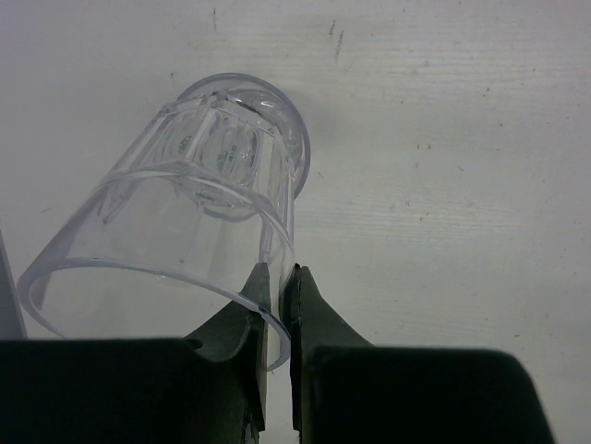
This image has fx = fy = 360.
How far into the scene is the spot at pixel [559, 39], counting from the camera? (Unit: meters) Answer in JSON.
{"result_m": 0.243}
what depth is the spot at pixel [572, 397] at
(Unit: meters) Answer in JSON.
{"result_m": 0.343}
What's the z-distance of the spot at pixel [564, 237] from the camera? (Unit: meters) Answer in JSON.
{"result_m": 0.290}
What's the z-distance of the spot at pixel [565, 301] from the camera? (Unit: meters) Answer in JSON.
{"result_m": 0.309}
What distance is the spot at pixel [524, 289] from the camera at? (Unit: meters) Answer in JSON.
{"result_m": 0.309}
Estimate the camera's range to the spot at pixel [560, 321]. (Unit: meters) Answer in JSON.
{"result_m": 0.316}
Could you estimate how far the spot at pixel [370, 148] is from the camera? (Unit: meters) Answer in JSON.
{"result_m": 0.281}
